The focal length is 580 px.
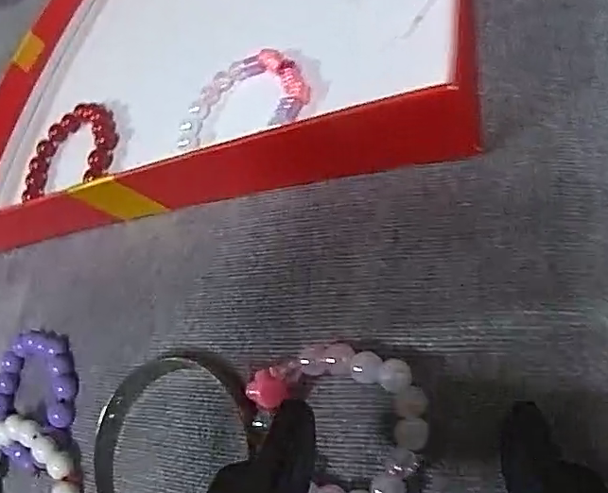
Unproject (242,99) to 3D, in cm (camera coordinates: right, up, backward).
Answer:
(-2.4, 5.4, -21.1)

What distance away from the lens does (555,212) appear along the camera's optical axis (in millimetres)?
137

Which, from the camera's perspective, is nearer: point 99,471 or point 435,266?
point 435,266

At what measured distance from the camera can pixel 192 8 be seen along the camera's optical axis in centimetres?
26.8

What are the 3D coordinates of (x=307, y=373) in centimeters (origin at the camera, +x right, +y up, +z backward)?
(0.1, -3.3, -15.0)

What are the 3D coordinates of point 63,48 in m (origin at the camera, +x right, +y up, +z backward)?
(-0.157, 0.124, -0.333)

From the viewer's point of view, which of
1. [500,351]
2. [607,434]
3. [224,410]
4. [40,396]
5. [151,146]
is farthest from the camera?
[151,146]

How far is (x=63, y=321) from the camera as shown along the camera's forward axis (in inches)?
8.44

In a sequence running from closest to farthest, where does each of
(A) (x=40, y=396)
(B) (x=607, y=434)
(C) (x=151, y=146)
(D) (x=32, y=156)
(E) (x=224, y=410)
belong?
(B) (x=607, y=434)
(E) (x=224, y=410)
(A) (x=40, y=396)
(C) (x=151, y=146)
(D) (x=32, y=156)

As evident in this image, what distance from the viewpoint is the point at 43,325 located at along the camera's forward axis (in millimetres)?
221

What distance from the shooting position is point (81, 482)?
17.4 centimetres

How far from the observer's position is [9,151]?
0.299 metres

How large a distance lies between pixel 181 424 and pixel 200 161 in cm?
7.8

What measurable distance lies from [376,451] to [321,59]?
0.444ft

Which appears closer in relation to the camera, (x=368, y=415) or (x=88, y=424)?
(x=368, y=415)

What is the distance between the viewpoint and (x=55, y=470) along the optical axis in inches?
6.66

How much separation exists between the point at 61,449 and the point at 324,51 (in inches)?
6.58

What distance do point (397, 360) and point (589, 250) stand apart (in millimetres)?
54

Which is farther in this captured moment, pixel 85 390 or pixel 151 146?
pixel 151 146

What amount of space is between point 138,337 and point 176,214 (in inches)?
1.80

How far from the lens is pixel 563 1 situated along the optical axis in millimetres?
167

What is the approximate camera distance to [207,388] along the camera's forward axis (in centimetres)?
16.5

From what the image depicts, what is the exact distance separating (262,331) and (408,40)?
0.353 feet
